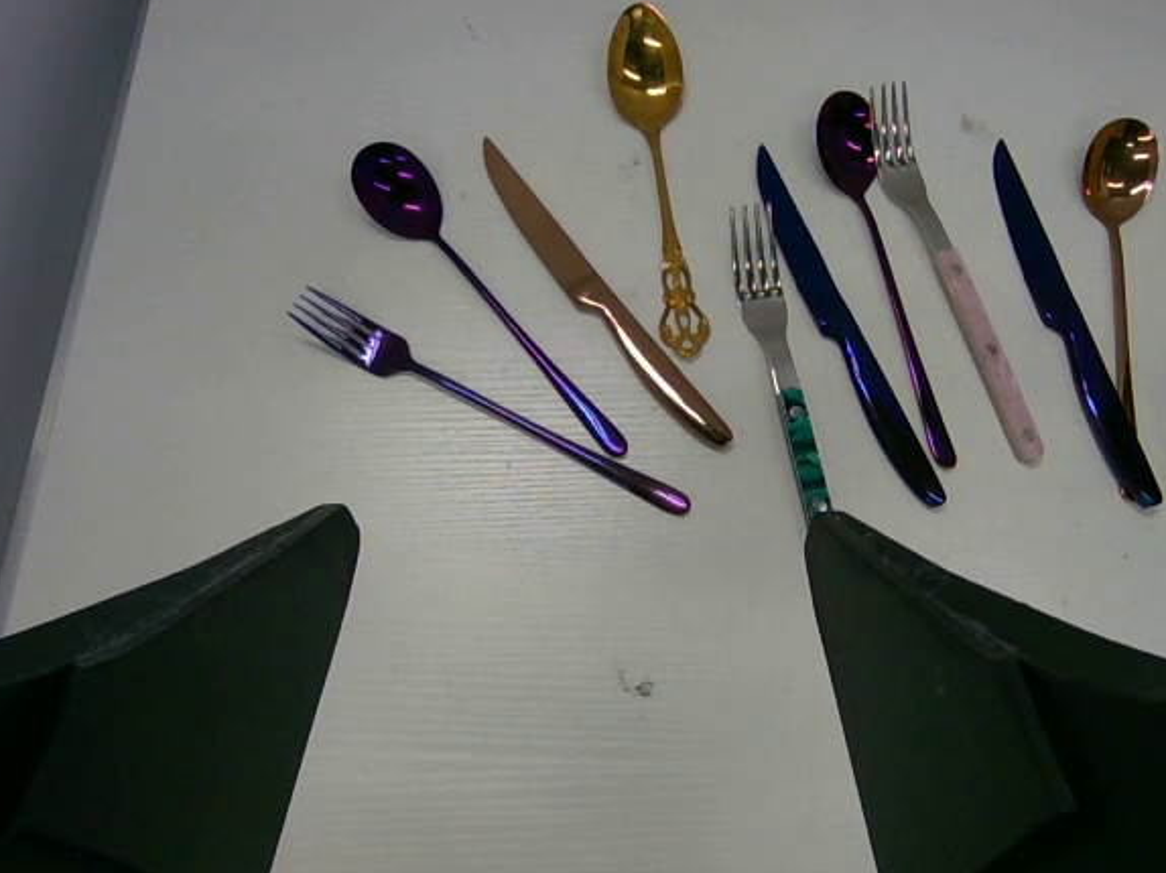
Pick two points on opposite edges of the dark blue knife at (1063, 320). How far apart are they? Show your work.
Physical size ≈ 19.7 cm
Edge pixels: (994, 166), (1147, 506)
Apparent size = √((1147 - 994)² + (506 - 166)²) = 373 px
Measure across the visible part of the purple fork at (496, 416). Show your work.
Physical size ≈ 21.4 cm
Edge pixels: (295, 304), (670, 513)
Apparent size = √((670 - 295)² + (513 - 304)²) = 429 px
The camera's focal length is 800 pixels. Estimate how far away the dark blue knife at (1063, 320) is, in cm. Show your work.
Distance from the camera = focal length × physical size / apparent size = 800 × 19.7 / 373 = 42.3 cm
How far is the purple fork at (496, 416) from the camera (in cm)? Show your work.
Distance from the camera = focal length × physical size / apparent size = 800 × 21.4 / 429 = 39.9 cm
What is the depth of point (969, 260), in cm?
41.6
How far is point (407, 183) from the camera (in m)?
0.404
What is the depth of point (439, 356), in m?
0.396
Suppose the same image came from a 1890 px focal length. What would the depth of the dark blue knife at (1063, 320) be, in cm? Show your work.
Distance from the camera = focal length × physical size / apparent size = 1890 × 19.7 / 373 = 99.8 cm
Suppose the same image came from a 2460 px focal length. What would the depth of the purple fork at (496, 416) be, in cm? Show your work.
Distance from the camera = focal length × physical size / apparent size = 2460 × 21.4 / 429 = 122.7 cm
